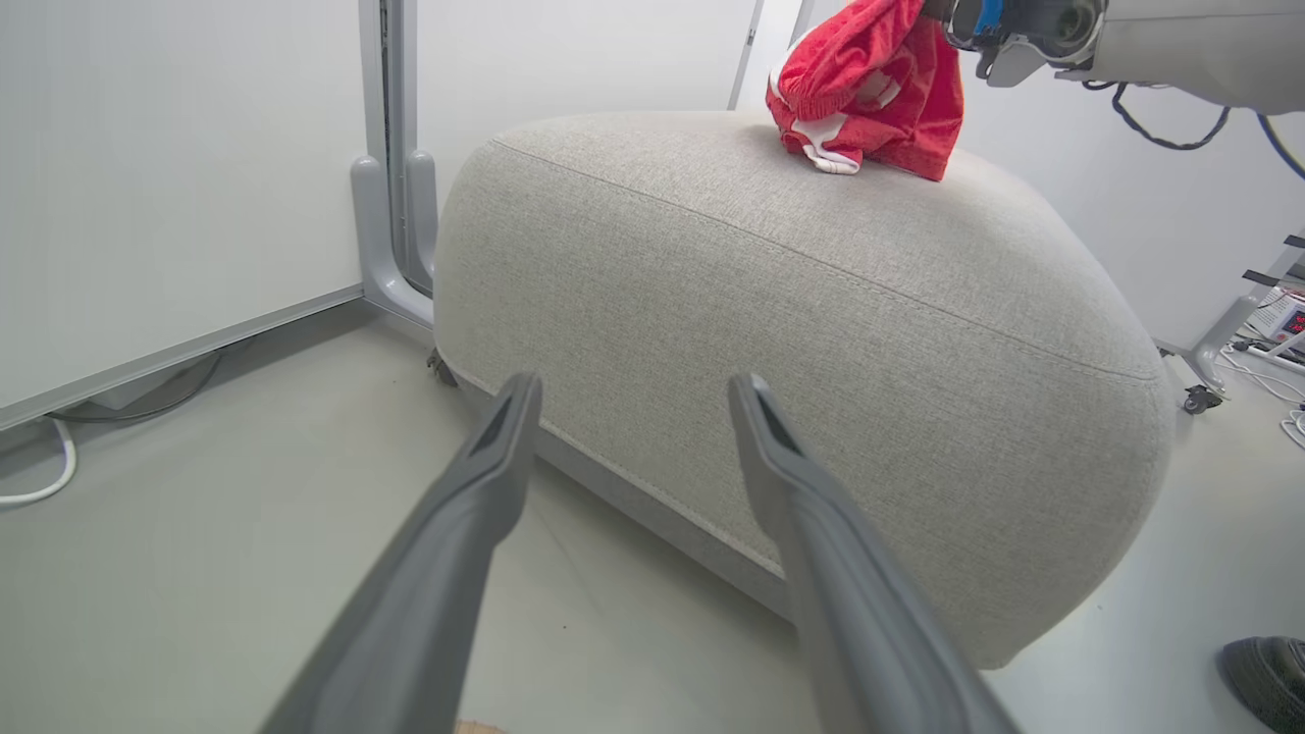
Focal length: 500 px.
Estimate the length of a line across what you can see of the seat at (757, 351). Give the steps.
Actual span ≈ 52.9 cm
Edge pixels: (437, 265), (1169, 463)
Span in pixels = √((1169 - 437)² + (463 - 265)²) = 758 px
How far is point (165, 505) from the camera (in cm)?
42.5
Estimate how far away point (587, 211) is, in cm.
35.2
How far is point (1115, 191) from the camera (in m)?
1.05
